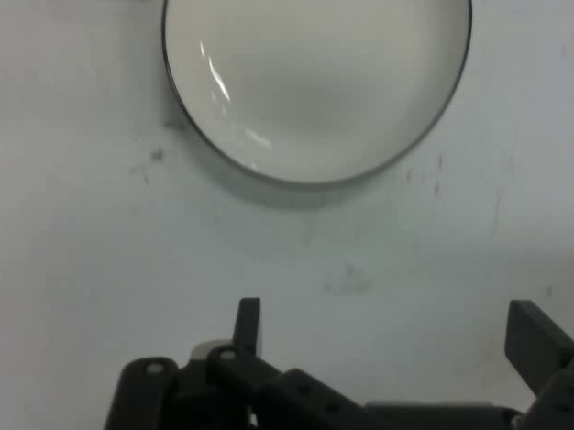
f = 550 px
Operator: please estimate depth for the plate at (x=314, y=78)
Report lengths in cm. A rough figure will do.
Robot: 36 cm
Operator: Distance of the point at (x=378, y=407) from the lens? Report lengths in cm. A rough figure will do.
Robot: 11 cm
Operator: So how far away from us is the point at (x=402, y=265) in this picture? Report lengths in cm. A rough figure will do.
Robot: 37 cm
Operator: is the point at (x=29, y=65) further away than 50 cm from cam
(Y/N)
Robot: N
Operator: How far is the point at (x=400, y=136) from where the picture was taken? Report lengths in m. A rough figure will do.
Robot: 0.35 m
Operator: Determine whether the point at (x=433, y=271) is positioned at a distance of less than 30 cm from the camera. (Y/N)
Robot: N
